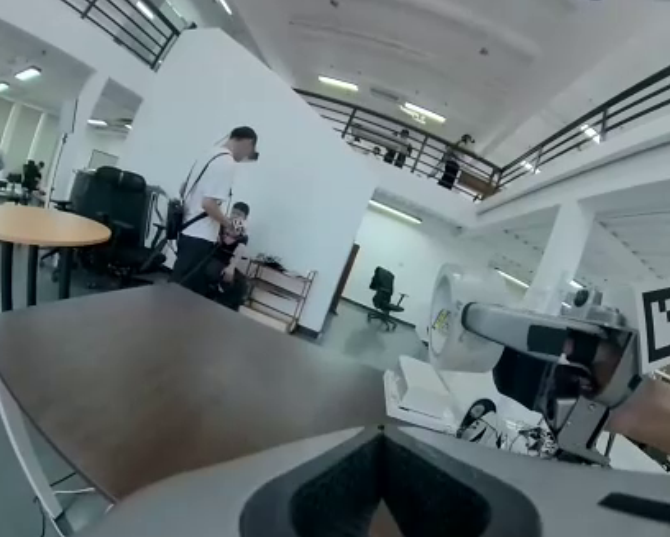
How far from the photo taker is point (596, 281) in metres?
3.237

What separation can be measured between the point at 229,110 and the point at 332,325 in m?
3.405

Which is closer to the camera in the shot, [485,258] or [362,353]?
[362,353]

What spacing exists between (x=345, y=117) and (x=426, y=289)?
155.75 inches

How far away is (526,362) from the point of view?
175 millimetres

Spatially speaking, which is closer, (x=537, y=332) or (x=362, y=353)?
(x=537, y=332)

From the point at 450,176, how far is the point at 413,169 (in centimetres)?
77.1

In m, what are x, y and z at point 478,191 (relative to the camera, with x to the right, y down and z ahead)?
(2.753, -1.606, 4.329)

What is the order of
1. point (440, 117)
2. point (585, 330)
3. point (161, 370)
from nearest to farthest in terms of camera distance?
1. point (585, 330)
2. point (161, 370)
3. point (440, 117)

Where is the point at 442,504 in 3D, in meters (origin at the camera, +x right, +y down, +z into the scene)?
(0.033, 0.077, 0.054)

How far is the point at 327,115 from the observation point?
15.169ft

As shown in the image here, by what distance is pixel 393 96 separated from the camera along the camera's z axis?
508.5cm

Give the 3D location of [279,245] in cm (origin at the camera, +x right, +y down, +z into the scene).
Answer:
(-65.4, -27.8, 298.3)

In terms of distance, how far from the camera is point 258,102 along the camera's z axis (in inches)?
113.57

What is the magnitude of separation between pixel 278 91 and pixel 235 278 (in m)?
2.364

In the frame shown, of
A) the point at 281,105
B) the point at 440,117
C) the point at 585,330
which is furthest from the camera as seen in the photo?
the point at 440,117

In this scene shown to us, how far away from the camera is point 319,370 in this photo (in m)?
0.823

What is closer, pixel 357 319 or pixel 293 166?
pixel 293 166

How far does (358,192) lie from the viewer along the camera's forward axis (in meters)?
2.975

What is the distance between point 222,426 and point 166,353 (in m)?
0.290

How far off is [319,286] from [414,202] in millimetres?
2543

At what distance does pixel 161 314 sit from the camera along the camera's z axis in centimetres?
78.7

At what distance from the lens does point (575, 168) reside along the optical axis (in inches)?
64.77
